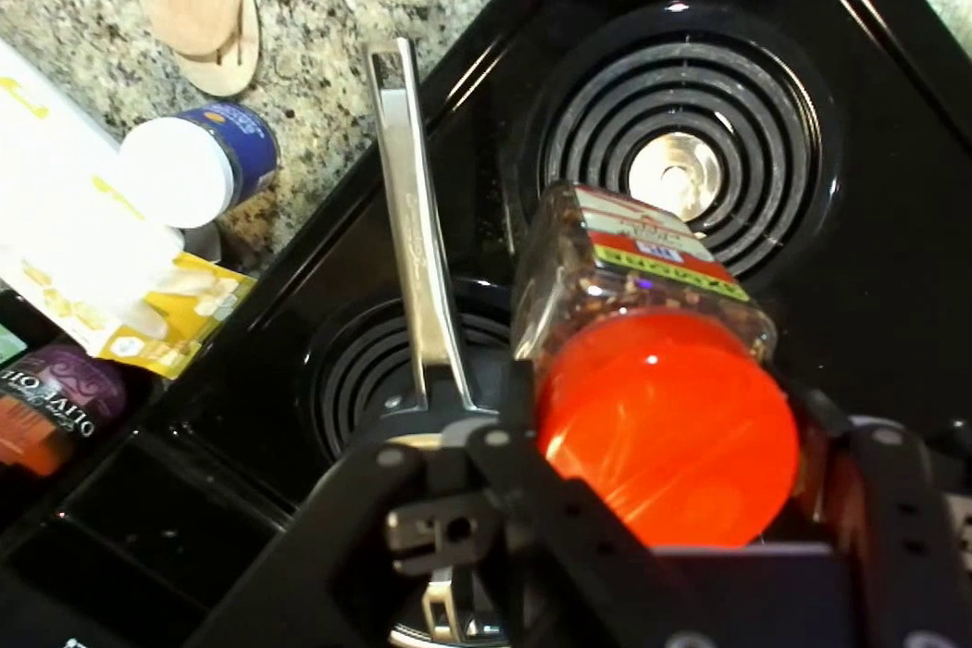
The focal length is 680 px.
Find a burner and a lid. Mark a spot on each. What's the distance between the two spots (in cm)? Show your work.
Burner: pixel (682, 132), depth ≈ 38.6 cm
Lid: pixel (172, 160), depth ≈ 39.6 cm
Gap in the image plane ≈ 29.5 cm
Depth gap = 39.6 - 38.6 = 1.0 cm
Straight-line distance = √(gap in the image plane² + depth gap²) = √(29.5² + 1.0²) = 29.5 cm
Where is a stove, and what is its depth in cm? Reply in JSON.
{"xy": [802, 121], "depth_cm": 38.1}
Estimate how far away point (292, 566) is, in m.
0.090
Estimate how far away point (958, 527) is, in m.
0.114
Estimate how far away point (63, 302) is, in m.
0.475
